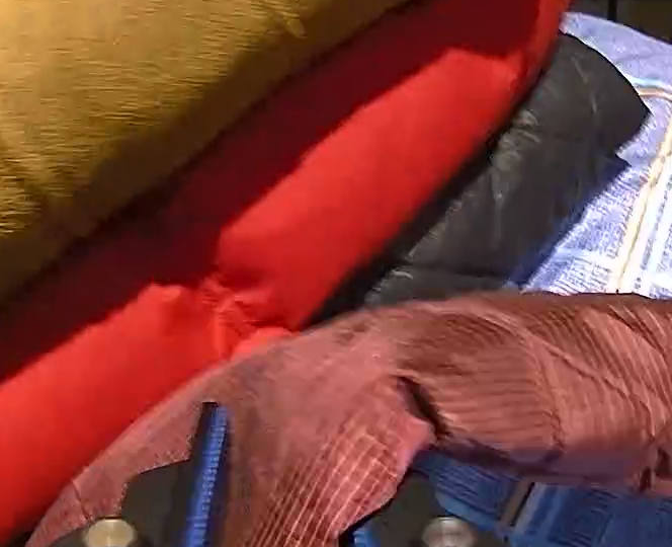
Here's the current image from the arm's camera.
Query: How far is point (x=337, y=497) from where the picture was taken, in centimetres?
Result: 8.4
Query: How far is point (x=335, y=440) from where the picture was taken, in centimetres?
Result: 9.0
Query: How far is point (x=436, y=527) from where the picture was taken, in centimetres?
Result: 7.7
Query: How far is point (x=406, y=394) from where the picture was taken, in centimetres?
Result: 9.8
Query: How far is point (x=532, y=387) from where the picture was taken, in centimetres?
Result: 10.8
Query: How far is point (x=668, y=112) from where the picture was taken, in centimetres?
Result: 34.4
